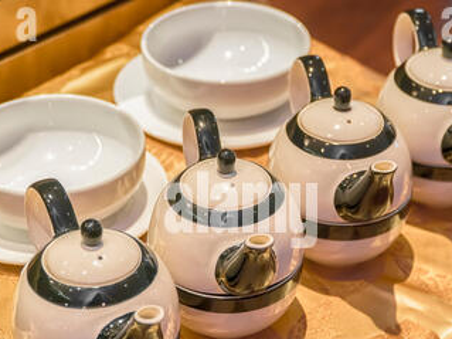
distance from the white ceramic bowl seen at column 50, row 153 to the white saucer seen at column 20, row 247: 12.8 cm.
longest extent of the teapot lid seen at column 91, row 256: 6.4 cm.
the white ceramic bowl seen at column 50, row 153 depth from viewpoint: 117.0 cm.
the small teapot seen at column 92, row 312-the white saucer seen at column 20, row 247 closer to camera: The small teapot.
